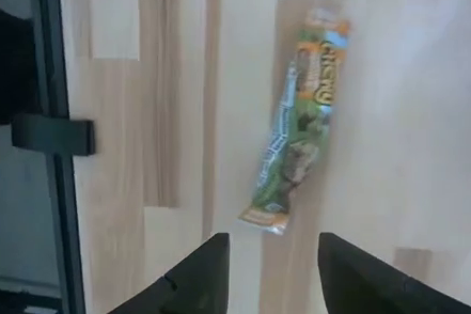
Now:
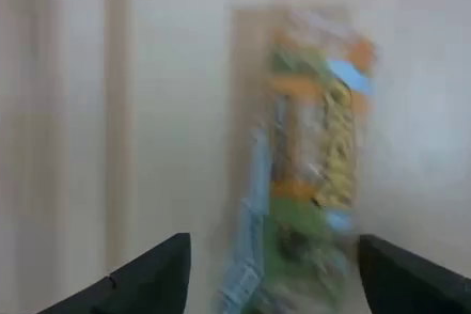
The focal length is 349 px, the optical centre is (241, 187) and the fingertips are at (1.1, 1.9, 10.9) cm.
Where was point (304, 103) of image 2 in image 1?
[312, 53]
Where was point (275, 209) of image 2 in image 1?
[296, 104]
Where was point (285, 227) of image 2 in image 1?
[300, 112]
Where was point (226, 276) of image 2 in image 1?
[268, 140]
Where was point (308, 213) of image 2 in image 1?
[311, 105]
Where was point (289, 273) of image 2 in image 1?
[301, 136]
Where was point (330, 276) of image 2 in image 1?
[321, 134]
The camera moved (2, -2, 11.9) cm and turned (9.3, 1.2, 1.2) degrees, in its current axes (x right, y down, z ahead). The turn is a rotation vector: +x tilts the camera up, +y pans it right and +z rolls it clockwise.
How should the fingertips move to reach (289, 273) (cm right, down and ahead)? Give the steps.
Match in image 1: (301, 136)
Lens distortion: small
Corrected for the turn = (301, 136) rotated by (-9.3, -1.2, -1.2) degrees = (292, 192)
Disparity in y = 192 - 273 = -81 px
Pixels from centre = 192 - 187 = 5 px
Depth = (focal length * move down - pixels from centre * move ahead) / disparity = (349 * (-2) - 5 * 11.9) / (-81) = (-698 - 59.5) / (-81) = -757.5 / (-81) = 9.4 cm
Right of the camera = (x - centre x) * depth / focal length = (289 - 241) * 9.4 / 349 = 1.3 cm
Down from the camera = (y - centre y) * depth / focal length = (273 - 187) * 9.4 / 349 = 2.3 cm
Offset = (right, down, depth) - fingertips = (1.3, 2.3, 9.4) - (1.1, 1.9, 10.9) = (0.2, 0.4, -1.5) cm
Between the fingers? yes
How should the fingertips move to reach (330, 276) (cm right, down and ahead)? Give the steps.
Match in image 1: (321, 134)
Lens distortion: small
Corrected for the turn = (321, 134) rotated by (-9.3, -1.2, -1.2) degrees = (312, 190)
Disparity in y = 190 - 276 = -86 px
Pixels from centre = 190 - 187 = 3 px
Depth = (focal length * move down - pixels from centre * move ahead) / disparity = (349 * (-2) - 3 * 11.9) / (-86) = (-698 - 35.7) / (-86) = -733.7 / (-86) = 8.5 cm
Right of the camera = (x - centre x) * depth / focal length = (330 - 241) * 8.5 / 349 = 2.2 cm
Down from the camera = (y - centre y) * depth / focal length = (276 - 187) * 8.5 / 349 = 2.2 cm
Offset = (right, down, depth) - fingertips = (2.2, 2.2, 8.5) - (1.1, 1.9, 10.9) = (1.1, 0.3, -2.4) cm
Between the fingers? yes
